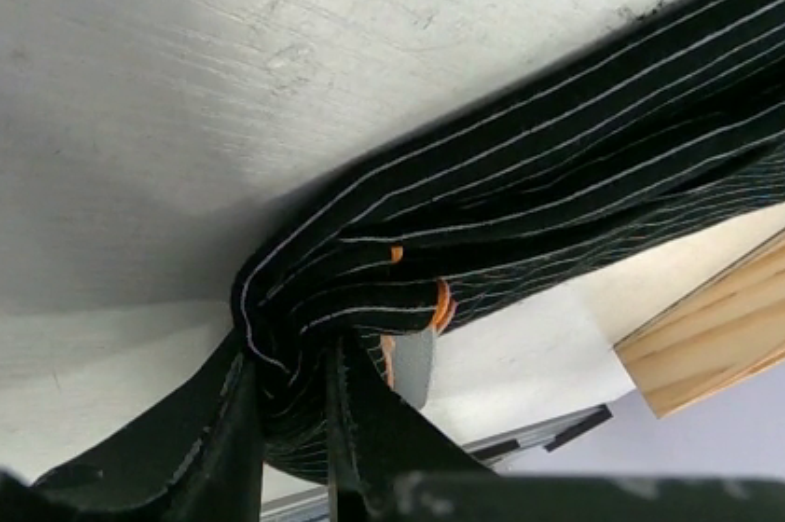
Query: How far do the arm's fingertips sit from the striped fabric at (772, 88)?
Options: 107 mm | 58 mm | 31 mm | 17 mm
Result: 107 mm
